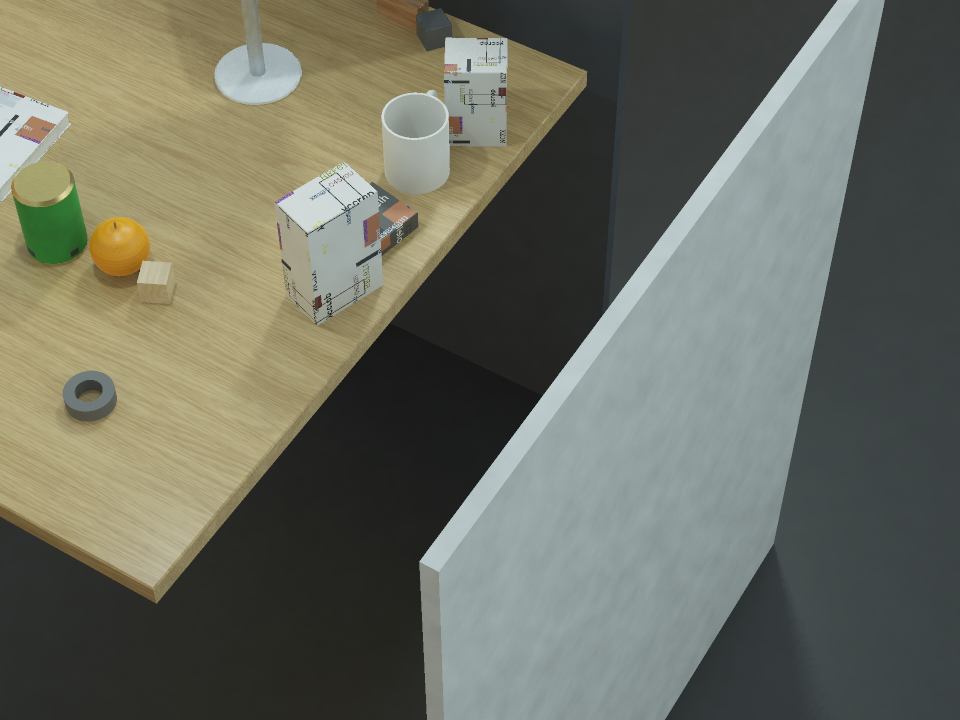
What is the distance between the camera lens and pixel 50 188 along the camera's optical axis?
232.7 cm

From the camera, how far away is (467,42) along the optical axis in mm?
2458

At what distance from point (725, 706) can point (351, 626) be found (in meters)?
0.585

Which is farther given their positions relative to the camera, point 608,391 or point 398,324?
point 398,324

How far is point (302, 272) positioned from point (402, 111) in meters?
0.295

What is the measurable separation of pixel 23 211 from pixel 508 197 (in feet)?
2.963

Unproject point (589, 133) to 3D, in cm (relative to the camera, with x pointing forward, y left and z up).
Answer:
(281.5, -15.6, 32.2)

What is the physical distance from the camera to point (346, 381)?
336.3 centimetres

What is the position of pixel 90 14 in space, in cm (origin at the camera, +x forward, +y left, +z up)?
(268.2, 52.8, 46.9)

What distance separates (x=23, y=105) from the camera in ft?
8.339

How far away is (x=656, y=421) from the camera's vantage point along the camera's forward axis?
2.158m

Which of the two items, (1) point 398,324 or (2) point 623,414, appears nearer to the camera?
(2) point 623,414

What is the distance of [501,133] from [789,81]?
0.513 metres

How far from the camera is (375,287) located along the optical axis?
2368mm

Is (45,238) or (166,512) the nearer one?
(166,512)

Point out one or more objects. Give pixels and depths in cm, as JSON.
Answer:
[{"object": "box", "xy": [330, 242], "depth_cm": 225.0}]

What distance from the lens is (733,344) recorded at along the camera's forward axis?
7.637 ft

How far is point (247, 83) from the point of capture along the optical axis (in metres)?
2.585
